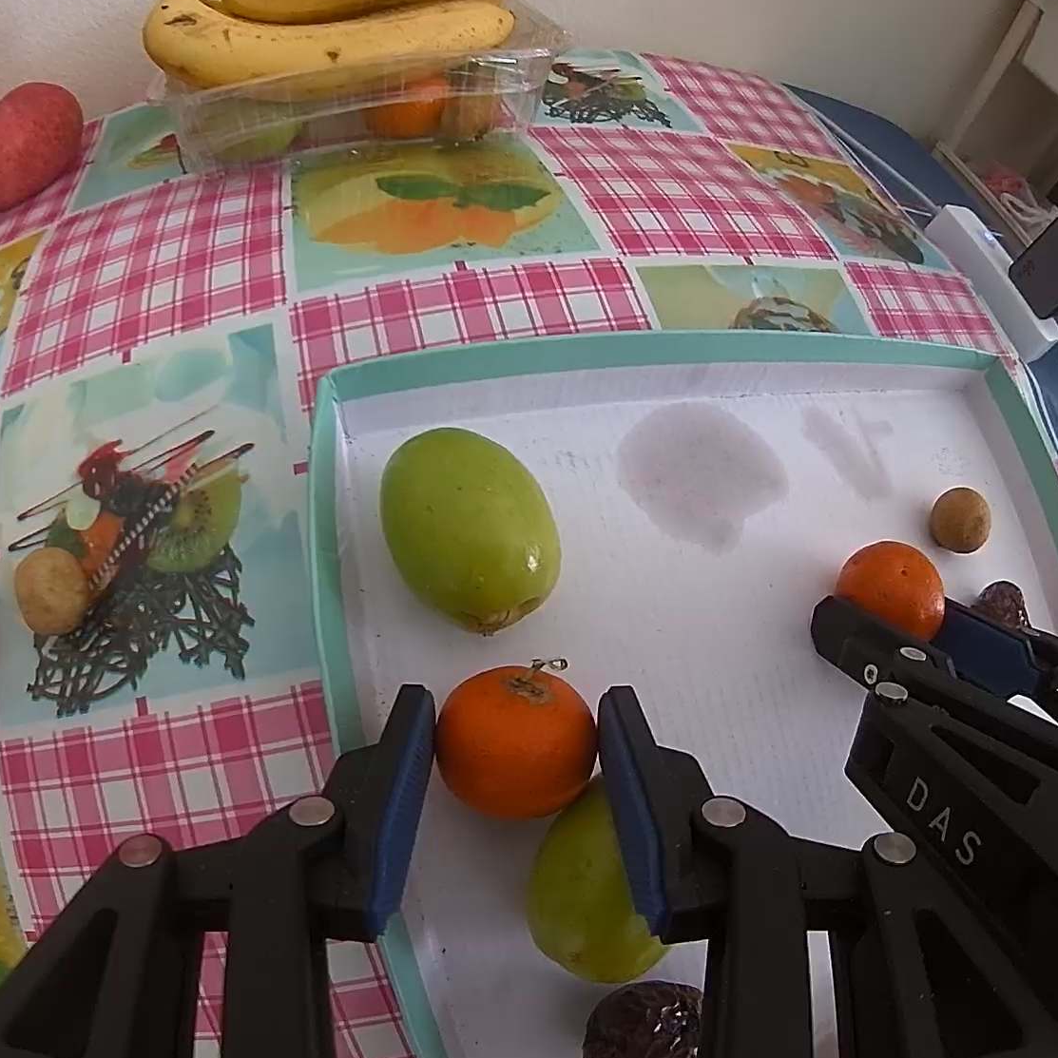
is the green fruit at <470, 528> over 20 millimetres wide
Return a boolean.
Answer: True
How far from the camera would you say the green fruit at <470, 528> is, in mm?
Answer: 122 millimetres
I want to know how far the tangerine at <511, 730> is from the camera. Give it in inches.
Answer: 4.3 inches
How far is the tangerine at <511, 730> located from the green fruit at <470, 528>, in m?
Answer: 0.042 metres
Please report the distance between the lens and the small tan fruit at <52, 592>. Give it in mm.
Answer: 120 millimetres
